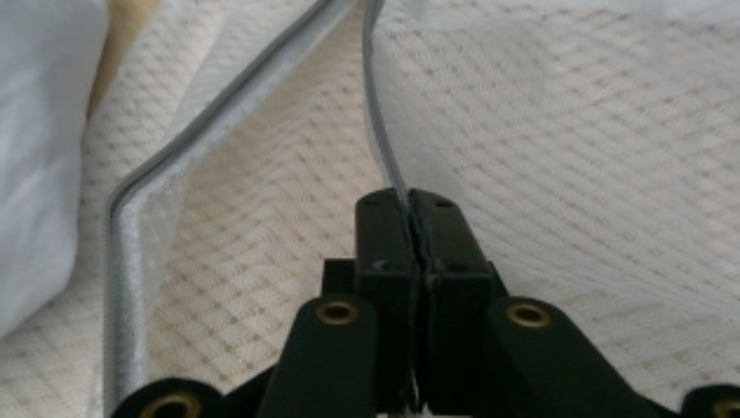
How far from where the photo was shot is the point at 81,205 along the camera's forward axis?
0.505ft

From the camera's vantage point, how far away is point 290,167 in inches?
6.32

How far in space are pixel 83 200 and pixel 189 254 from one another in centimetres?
4.5

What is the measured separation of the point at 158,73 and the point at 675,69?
18.6 centimetres

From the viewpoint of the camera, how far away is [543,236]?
0.152m

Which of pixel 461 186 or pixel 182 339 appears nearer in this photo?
pixel 182 339

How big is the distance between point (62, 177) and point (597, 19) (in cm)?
19.1

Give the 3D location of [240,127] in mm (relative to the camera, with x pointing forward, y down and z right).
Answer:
(164, -26, -42)

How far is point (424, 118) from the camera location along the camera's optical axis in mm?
173

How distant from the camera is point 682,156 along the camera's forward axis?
0.164 metres

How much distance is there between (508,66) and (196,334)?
0.447 ft

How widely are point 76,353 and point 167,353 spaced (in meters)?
0.031

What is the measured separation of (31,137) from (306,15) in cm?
10.3

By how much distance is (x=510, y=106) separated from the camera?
17.4cm

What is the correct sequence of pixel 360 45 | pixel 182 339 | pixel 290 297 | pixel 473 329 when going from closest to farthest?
pixel 473 329 → pixel 182 339 → pixel 290 297 → pixel 360 45

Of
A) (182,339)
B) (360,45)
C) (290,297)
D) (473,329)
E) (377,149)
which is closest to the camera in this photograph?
(473,329)

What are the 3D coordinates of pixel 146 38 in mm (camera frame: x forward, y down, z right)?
(192, -66, -86)

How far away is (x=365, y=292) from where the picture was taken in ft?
0.253

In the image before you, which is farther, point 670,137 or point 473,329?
point 670,137

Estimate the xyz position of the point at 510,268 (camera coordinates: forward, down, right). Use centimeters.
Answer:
(14.0, 1.6, 3.8)

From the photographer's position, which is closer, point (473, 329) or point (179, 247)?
point (473, 329)

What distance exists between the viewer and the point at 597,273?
14.6 centimetres

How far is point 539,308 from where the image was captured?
0.072m
